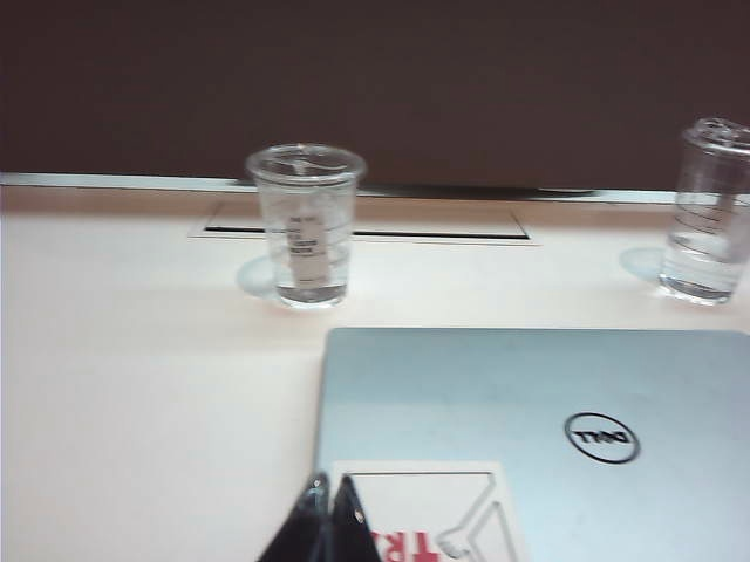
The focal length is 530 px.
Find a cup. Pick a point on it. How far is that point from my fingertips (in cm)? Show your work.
Where the fingertips would meet: pixel (332, 495), depth ≈ 9.5 cm
Cup: pixel (306, 182), depth ≈ 40.0 cm
Ahead = object depth - fingertip depth = 40.0 - 9.5 = 30.5 cm
Right of the fingertips ≈ -5.0 cm
Down from the fingertips ≈ -11.3 cm
Distance = √(ahead² + right² + down²) = √(30.5² + (-5.0)² + (-11.3)²) = 32.9 cm
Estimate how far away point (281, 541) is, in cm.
7.9
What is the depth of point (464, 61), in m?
0.63
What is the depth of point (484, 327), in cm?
44.8
